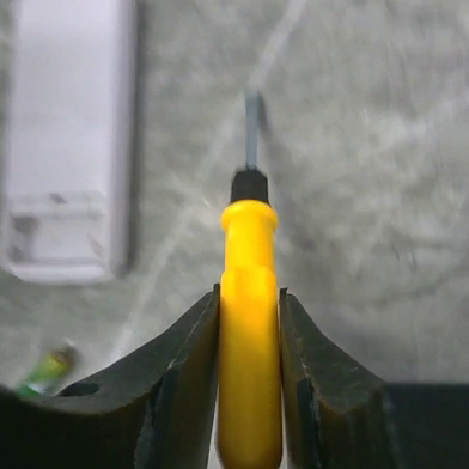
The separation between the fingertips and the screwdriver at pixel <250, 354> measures 3.0 centimetres.
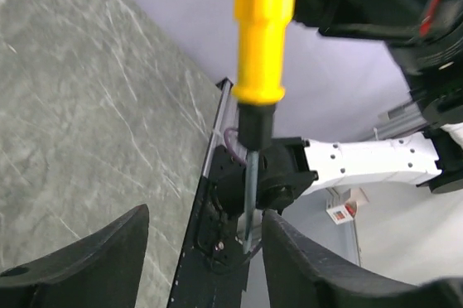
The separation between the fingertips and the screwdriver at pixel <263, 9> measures 8.8 centimetres.
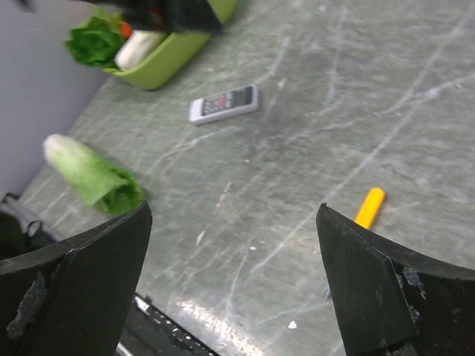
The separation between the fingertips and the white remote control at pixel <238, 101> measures 39.5 centimetres.
